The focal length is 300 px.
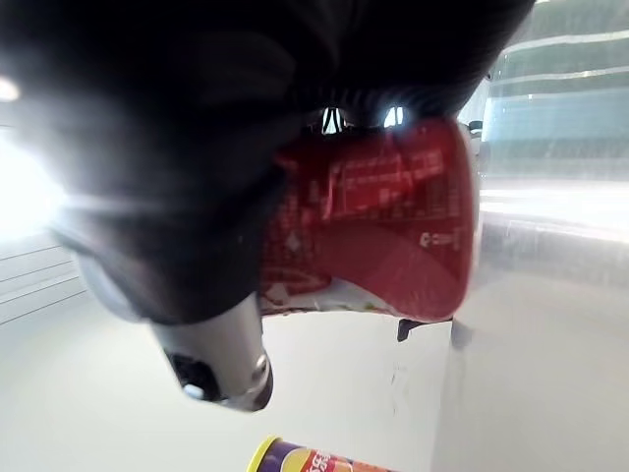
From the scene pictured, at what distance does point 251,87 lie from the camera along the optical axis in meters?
0.05

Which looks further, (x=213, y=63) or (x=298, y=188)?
(x=298, y=188)

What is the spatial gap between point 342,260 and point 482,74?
2.24 inches

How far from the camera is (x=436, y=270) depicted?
0.271 ft

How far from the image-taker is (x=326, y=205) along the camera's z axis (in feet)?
0.27

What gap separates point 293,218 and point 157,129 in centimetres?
4.2

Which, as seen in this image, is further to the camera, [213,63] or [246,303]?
[246,303]

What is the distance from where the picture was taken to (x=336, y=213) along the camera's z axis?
81 mm

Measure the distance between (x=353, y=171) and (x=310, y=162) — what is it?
1.2 centimetres

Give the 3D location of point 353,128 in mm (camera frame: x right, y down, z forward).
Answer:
(13, -34, 84)

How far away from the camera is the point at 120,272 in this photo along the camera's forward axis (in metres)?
0.06

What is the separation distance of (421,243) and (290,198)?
3.8cm

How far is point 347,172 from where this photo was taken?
0.08 meters

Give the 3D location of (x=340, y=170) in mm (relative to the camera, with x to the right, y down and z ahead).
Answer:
(9, -21, 81)

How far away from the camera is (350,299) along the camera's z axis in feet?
0.29

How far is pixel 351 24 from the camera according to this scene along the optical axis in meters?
0.06

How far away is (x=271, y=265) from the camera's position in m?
0.09

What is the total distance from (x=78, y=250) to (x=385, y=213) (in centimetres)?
7.2

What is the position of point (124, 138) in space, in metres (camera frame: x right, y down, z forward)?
(-0.029, -0.017, 0.047)

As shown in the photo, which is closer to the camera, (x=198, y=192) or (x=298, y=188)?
(x=198, y=192)

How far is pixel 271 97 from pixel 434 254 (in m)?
0.06
